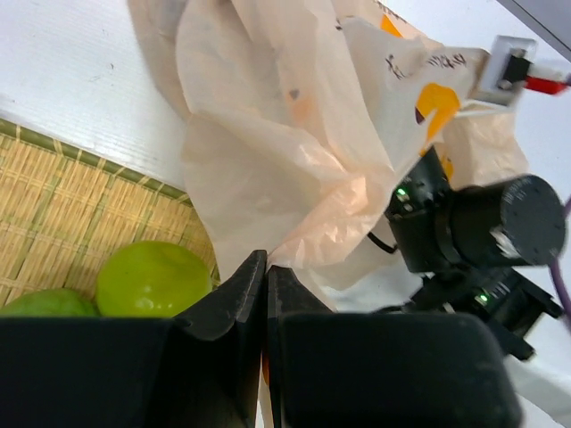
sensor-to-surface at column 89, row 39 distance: 27.1 cm
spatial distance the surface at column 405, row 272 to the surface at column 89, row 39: 38.4 cm
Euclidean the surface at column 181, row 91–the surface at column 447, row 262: 25.3 cm
